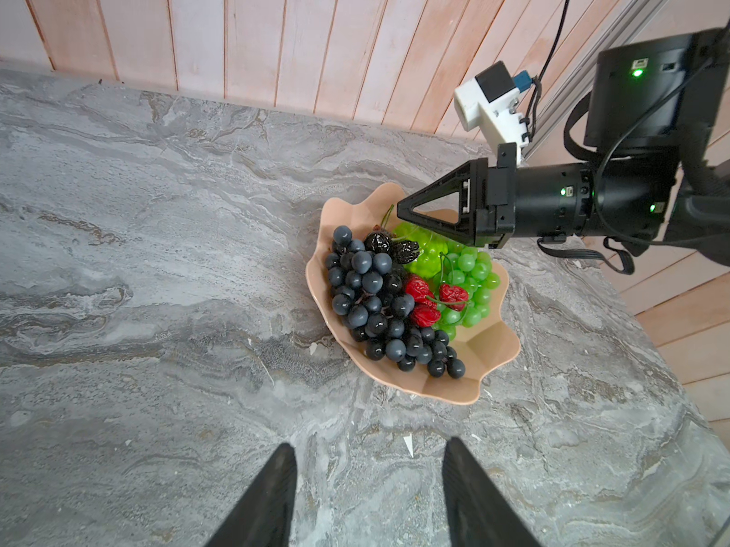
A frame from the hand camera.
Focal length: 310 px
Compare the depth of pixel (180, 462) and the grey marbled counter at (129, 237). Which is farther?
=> The grey marbled counter at (129, 237).
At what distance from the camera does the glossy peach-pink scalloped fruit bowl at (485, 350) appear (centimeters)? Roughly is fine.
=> 34 cm.
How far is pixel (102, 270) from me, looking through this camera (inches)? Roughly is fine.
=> 11 in.
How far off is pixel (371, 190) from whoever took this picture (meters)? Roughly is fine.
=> 0.48 m.
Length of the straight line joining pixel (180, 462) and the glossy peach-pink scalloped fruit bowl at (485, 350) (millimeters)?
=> 300 mm.
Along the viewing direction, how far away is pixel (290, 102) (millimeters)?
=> 539 mm.
